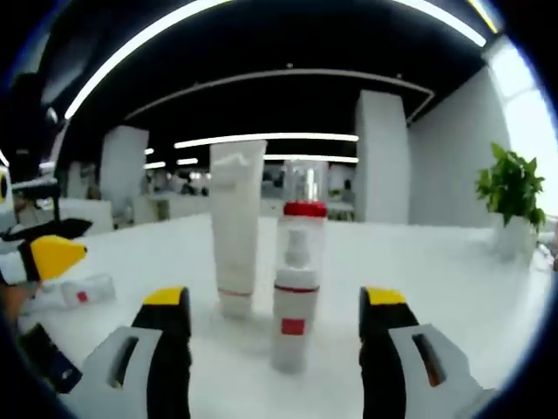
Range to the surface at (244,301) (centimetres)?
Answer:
17.1 centimetres
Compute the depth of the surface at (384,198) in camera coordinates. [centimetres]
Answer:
235.8 centimetres
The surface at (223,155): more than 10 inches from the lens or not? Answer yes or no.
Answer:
no
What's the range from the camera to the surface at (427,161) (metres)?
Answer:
2.447 metres
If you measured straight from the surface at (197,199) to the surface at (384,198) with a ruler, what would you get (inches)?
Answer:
109.8 inches
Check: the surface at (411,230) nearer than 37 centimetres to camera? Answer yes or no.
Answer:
no
